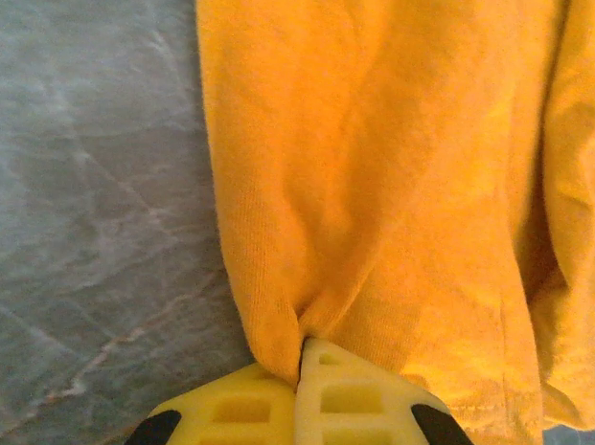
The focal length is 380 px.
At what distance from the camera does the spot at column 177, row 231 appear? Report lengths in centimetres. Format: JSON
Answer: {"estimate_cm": 8.1}
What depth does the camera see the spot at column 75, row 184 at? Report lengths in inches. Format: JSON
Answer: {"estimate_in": 2.8}
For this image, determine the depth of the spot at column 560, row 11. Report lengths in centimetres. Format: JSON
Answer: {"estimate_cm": 12.5}
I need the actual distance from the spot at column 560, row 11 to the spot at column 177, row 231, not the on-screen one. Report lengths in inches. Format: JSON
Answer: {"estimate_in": 5.5}
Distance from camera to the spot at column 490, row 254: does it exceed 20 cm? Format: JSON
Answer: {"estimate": false}
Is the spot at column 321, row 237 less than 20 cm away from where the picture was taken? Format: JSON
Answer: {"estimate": true}
